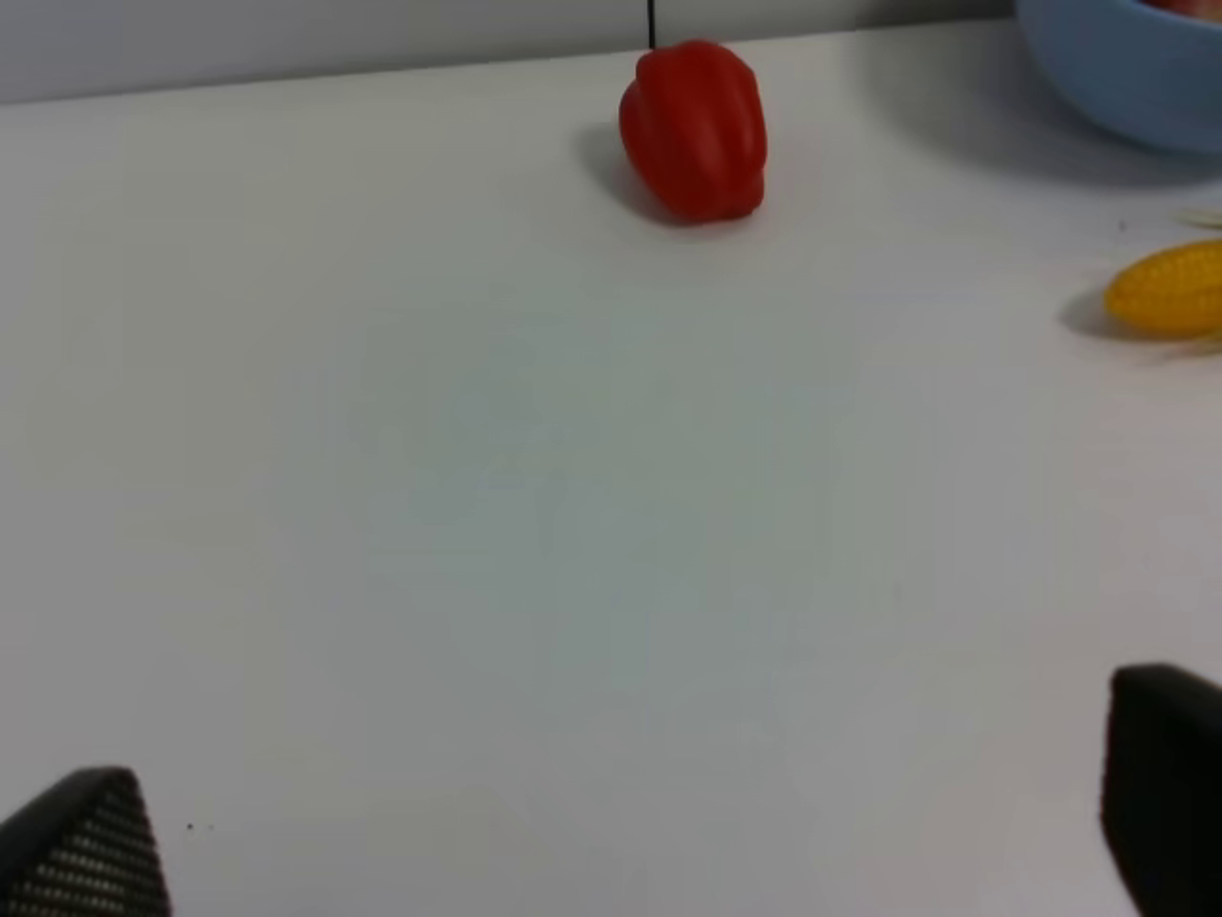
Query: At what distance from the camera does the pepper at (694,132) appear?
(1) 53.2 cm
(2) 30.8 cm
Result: (1) 53.2 cm
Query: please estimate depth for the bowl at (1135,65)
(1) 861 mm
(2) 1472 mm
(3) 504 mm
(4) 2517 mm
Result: (3) 504 mm
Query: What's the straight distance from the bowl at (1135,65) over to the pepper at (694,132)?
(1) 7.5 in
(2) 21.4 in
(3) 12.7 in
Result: (1) 7.5 in
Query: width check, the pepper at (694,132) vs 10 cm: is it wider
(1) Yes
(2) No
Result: (2) No
